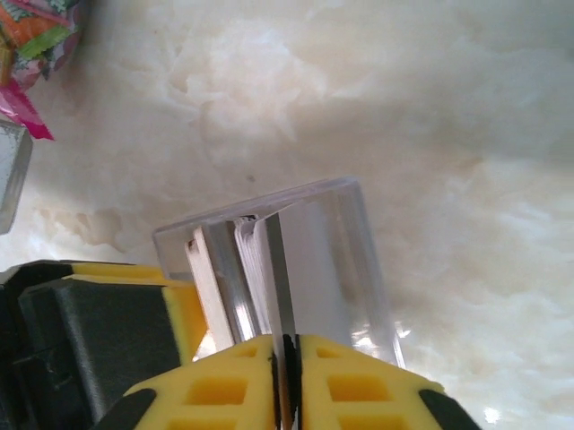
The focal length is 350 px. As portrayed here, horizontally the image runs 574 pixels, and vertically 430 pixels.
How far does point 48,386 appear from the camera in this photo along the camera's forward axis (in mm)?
121

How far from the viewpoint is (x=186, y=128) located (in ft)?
0.653

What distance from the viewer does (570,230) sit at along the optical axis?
0.472ft

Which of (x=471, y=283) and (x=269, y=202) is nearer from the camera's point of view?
(x=471, y=283)

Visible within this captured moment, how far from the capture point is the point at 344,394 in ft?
0.234

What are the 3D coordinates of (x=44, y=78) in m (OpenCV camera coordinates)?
(-0.140, -0.081, 0.200)

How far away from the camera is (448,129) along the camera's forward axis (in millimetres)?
154

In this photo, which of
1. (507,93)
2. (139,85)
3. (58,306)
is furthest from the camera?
(139,85)

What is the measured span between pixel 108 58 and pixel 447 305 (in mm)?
234

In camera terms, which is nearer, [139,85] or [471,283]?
[471,283]

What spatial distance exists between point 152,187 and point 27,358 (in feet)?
0.381

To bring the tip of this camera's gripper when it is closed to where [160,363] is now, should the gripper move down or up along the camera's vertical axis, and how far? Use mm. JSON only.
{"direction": "down", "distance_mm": 21}

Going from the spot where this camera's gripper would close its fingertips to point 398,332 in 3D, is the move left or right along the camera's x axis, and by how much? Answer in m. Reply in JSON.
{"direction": "right", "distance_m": 0.055}

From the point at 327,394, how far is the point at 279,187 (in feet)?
0.433

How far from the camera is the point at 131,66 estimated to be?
0.206 meters

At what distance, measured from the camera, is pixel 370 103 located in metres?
0.163

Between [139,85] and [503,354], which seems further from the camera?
[139,85]

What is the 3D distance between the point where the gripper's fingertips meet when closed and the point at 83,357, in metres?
0.079

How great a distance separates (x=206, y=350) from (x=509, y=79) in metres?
0.207

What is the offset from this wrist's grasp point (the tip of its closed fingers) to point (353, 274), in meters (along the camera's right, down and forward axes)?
(0.034, -0.007, 0.089)

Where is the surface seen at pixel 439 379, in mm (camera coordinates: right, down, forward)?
(75, 79, 171)

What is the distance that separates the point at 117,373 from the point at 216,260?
0.176ft

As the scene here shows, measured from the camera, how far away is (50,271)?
17.0cm

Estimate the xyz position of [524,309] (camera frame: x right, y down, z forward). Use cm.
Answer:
(10.5, 4.0, 15.4)

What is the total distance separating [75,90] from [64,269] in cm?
12.0

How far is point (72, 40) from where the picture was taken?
20.1cm

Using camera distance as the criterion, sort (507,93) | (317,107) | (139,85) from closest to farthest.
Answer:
(507,93), (317,107), (139,85)
